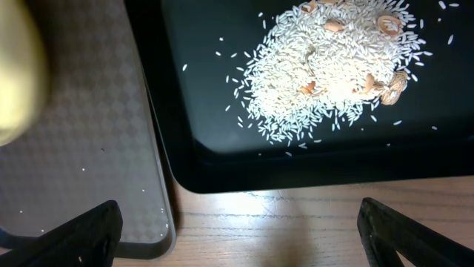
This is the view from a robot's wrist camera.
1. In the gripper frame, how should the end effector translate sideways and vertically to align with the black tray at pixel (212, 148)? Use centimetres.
It's 2.3 cm left and 4.4 cm down.
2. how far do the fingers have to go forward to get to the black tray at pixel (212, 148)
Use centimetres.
14.2 cm more.
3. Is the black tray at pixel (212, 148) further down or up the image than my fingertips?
The black tray at pixel (212, 148) is further up in the image.
